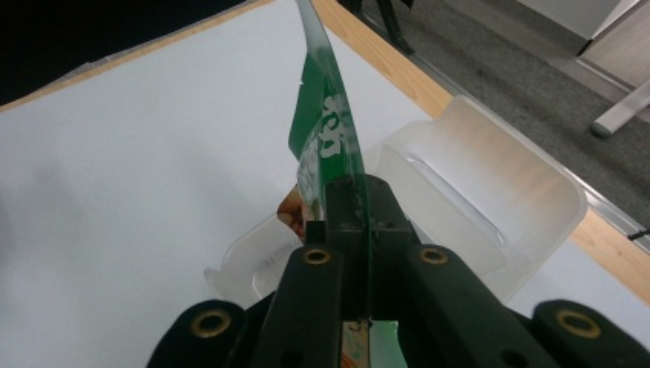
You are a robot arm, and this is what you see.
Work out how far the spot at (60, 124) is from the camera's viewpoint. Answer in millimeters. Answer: ~365 mm.
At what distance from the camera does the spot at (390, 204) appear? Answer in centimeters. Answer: ~9.2 cm.
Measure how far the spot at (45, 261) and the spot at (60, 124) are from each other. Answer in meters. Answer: ~0.158 m.
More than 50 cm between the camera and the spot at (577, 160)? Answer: Yes.
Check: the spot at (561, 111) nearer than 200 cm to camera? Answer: Yes.
